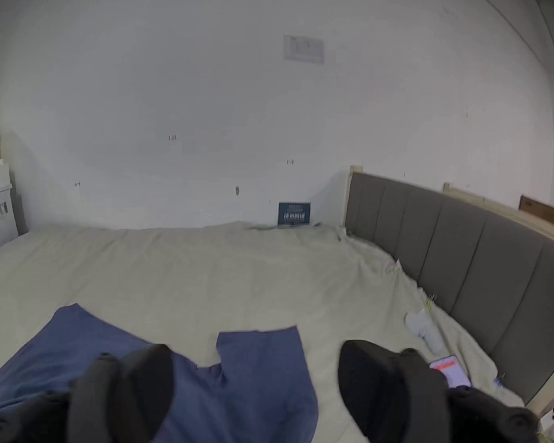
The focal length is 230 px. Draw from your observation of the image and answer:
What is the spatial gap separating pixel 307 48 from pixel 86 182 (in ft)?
4.754

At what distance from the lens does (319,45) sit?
1004 mm

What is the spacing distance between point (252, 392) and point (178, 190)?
105.1 cm

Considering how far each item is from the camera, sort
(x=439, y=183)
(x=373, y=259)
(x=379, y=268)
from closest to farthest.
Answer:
(x=379, y=268), (x=373, y=259), (x=439, y=183)

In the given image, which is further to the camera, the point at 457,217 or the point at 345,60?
the point at 345,60

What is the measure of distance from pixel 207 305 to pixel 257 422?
1.028ft

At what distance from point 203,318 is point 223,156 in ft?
2.819

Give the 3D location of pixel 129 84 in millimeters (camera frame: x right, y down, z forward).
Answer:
(-763, -760, 913)

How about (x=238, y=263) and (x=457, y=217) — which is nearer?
(x=457, y=217)

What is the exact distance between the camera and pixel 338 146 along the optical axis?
1184 mm

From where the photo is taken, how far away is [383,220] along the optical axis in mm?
827

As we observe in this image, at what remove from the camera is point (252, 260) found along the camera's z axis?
758 millimetres

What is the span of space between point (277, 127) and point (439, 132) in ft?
3.686

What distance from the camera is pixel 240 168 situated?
114.6 cm

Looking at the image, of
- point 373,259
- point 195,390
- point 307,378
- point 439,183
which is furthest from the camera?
point 439,183

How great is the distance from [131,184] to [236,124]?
2.143 feet

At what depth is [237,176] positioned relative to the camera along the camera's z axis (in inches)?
45.53

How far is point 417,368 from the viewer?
0.060 metres

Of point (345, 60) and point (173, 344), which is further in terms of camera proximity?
point (345, 60)

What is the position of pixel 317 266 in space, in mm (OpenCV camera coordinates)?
(135, 145, 727)

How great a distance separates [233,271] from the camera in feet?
2.224

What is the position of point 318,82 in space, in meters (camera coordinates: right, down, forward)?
(0.231, -0.742, 1.071)

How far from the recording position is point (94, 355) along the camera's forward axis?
0.297 m
